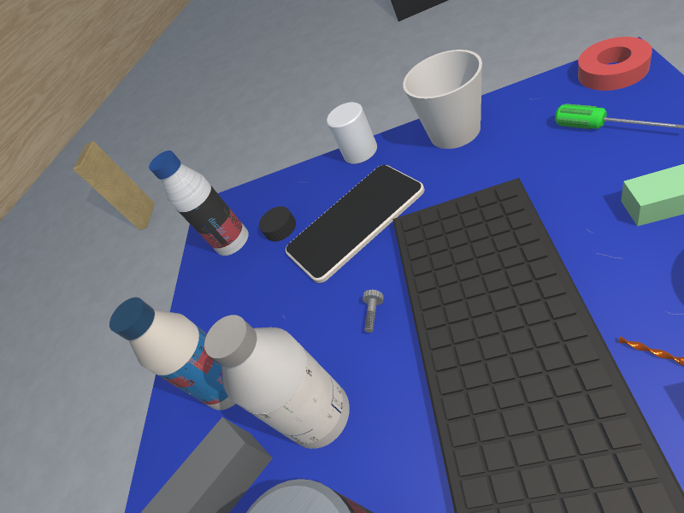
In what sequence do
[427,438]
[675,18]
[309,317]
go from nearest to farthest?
1. [427,438]
2. [309,317]
3. [675,18]

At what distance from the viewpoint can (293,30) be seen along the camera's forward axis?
2.517 m

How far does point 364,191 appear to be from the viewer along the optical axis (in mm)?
517

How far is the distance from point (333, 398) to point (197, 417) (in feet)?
0.522

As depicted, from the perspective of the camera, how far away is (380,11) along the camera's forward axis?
2243mm

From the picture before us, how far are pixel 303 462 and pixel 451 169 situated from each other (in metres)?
0.333

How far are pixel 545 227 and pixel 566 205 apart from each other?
0.042 metres

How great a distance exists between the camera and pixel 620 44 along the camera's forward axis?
1.601 ft

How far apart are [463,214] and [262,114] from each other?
5.908 ft

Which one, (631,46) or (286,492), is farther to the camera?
(631,46)

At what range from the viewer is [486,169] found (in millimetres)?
477

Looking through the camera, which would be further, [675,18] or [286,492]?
[675,18]

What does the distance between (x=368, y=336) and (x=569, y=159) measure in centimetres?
26.6

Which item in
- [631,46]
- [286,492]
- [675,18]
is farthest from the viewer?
[675,18]

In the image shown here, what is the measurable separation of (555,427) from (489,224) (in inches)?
7.24

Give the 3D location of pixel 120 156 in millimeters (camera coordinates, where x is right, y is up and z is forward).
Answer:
(-1180, 534, 2372)

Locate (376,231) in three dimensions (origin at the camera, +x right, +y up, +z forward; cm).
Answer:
(3.7, 2.7, 47.3)

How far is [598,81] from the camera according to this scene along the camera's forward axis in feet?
1.568

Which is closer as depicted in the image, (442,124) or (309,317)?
(309,317)

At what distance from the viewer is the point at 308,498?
0.232 m

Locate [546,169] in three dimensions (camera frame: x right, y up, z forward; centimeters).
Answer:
(20.5, 8.7, 44.6)

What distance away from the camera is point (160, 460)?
16.17 inches

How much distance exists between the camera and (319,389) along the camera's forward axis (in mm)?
325
